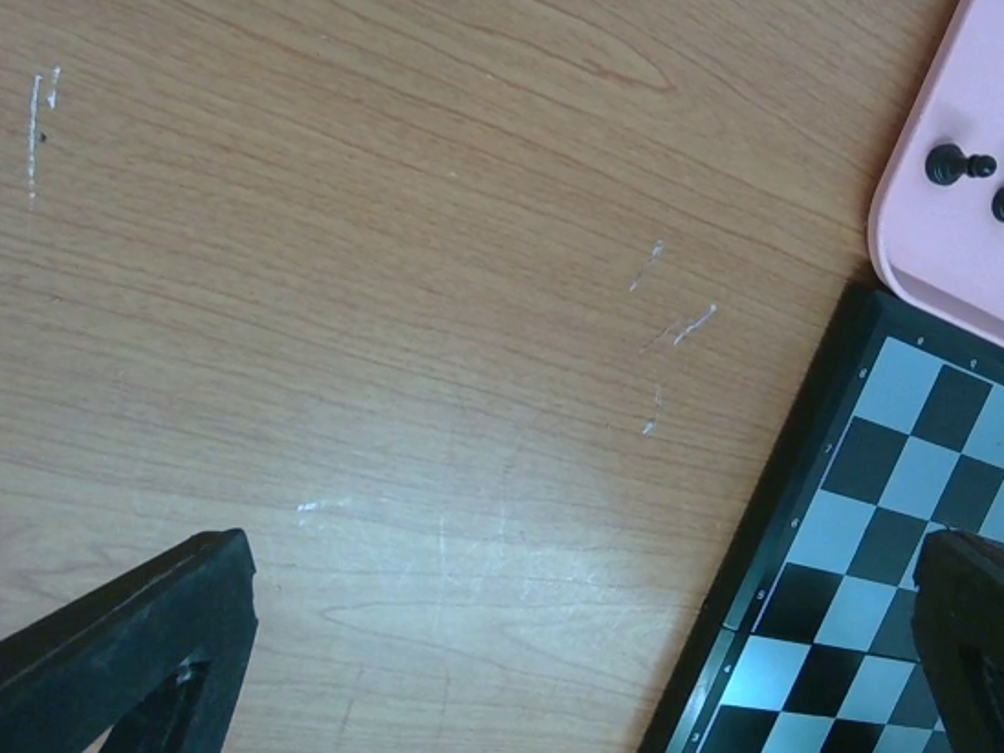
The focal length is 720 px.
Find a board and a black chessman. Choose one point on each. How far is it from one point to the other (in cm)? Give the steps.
Board: pixel (922, 431), depth ≈ 28.6 cm
Black chessman: pixel (946, 162), depth ≈ 26.8 cm
Gap in the image plane ≈ 10.4 cm
Depth gap = 28.6 − 26.8 = 1.8 cm
Distance = √(gap in the image plane² + depth gap²) = √(10.4² + 1.8²) = 10.6 cm
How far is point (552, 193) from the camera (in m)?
0.229
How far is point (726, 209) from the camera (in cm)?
25.1
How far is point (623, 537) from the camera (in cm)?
26.9
